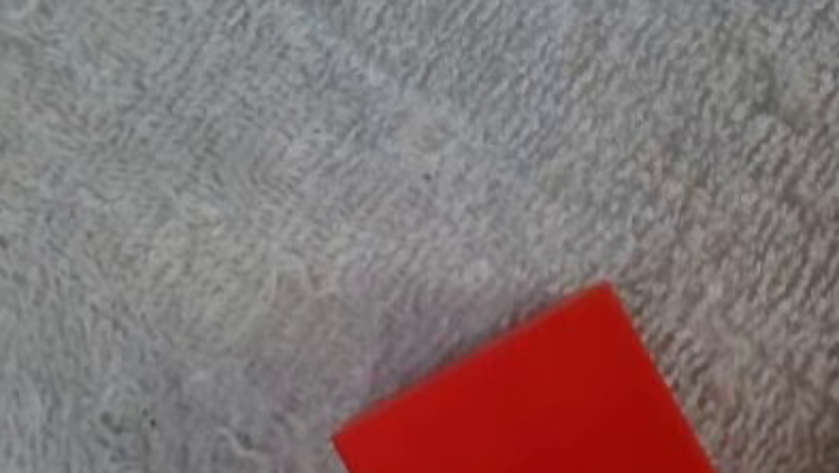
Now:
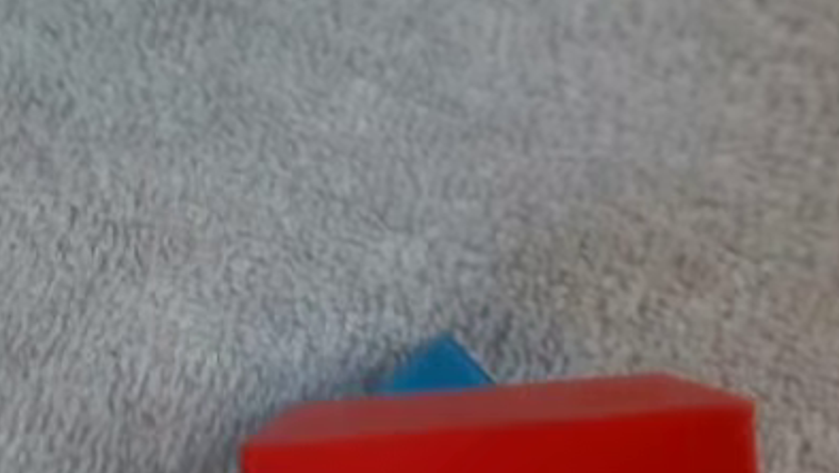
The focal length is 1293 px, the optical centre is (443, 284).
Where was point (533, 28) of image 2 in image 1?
out of view
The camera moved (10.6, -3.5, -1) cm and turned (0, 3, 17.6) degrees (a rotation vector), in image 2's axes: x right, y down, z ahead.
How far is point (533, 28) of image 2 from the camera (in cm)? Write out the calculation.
Same point in image 1: out of view, so can't triangulate
Estimated depth ~ 21.6 cm
